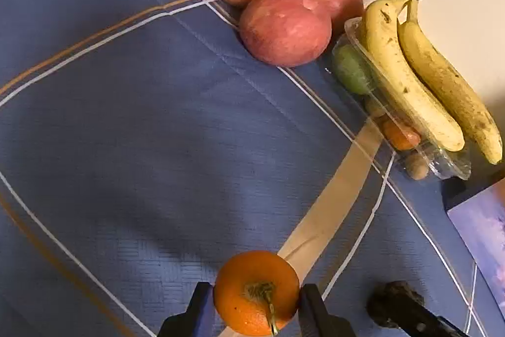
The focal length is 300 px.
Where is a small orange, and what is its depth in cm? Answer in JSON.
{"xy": [257, 287], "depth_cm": 10.8}
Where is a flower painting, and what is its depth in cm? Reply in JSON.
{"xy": [495, 222], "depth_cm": 27.1}
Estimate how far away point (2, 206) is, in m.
0.117
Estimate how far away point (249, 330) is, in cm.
11.0
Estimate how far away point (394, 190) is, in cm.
25.8
